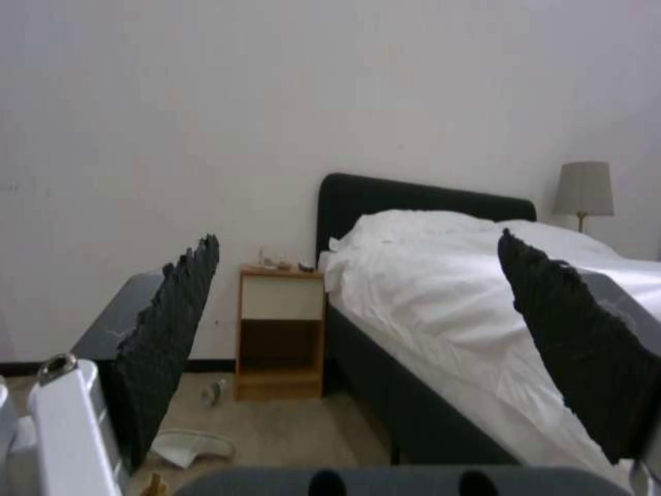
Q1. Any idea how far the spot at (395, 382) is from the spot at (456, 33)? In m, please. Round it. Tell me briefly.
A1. It's about 1.7 m.

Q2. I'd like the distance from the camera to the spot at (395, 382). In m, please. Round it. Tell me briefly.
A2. 0.9 m, roughly.

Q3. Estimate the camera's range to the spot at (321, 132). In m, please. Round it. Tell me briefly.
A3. 1.9 m.

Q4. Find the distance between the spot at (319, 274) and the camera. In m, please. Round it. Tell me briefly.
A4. Maybe 1.6 m.

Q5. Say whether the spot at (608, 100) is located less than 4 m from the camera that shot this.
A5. Yes.

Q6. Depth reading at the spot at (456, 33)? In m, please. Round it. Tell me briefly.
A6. Its depth is about 2.0 m.

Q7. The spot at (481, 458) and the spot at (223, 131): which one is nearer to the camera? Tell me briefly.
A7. The spot at (481, 458) is closest.

